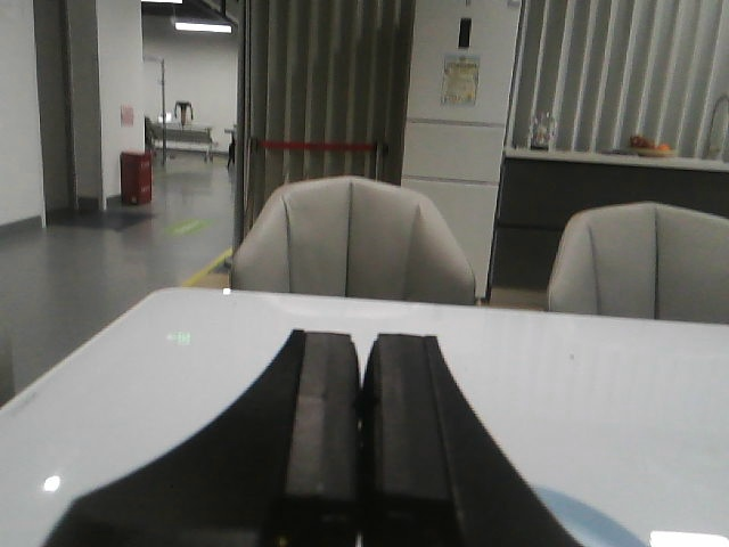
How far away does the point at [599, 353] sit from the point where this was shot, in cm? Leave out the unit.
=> 76.2
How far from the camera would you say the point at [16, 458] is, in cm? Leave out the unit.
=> 45.7
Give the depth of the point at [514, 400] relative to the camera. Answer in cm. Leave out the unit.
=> 61.0
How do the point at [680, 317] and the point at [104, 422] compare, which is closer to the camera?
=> point at [104, 422]
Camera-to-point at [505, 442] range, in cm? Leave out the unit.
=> 52.7
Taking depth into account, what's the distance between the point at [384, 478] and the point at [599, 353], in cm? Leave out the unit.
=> 76.5
